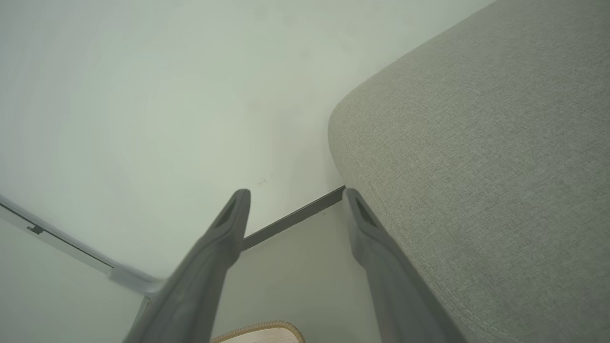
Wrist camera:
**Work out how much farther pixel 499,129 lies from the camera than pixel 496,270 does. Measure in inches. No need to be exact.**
2 inches

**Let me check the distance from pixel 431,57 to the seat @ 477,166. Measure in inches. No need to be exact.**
10 inches

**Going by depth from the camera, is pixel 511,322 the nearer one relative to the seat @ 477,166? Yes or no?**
yes

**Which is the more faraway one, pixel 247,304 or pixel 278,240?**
pixel 278,240

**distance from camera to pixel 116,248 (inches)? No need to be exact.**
31 inches

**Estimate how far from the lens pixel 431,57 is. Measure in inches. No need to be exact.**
15 inches

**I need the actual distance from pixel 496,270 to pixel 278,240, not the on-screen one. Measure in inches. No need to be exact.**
28 inches

